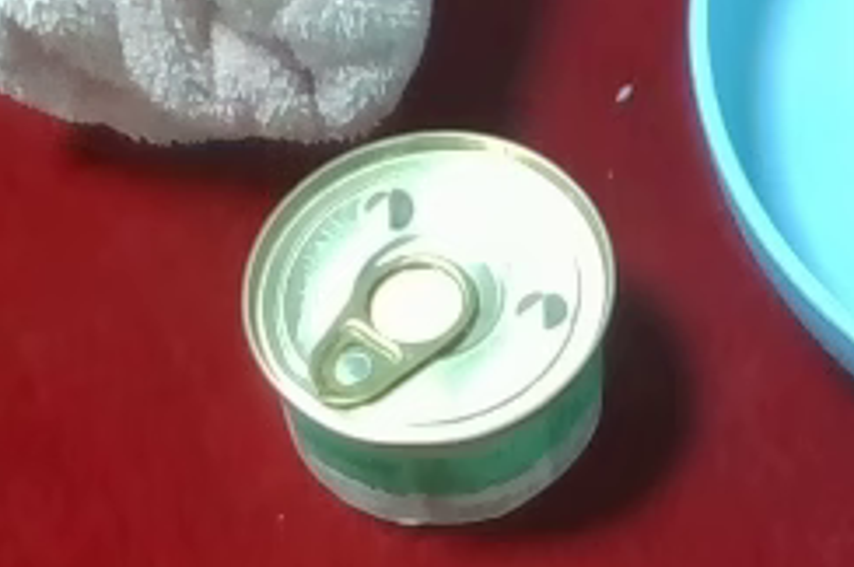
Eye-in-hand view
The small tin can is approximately 6 centimetres in width.
